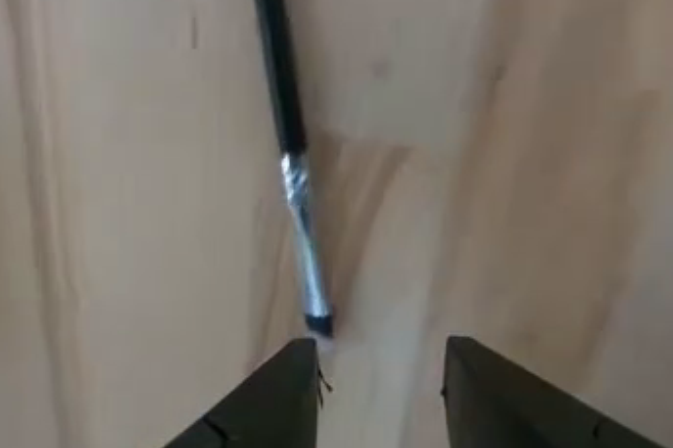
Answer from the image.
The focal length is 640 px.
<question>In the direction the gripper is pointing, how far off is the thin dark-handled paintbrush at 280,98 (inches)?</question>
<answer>1.7 in</answer>
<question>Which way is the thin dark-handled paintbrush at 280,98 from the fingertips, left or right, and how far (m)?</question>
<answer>left 0.020 m</answer>
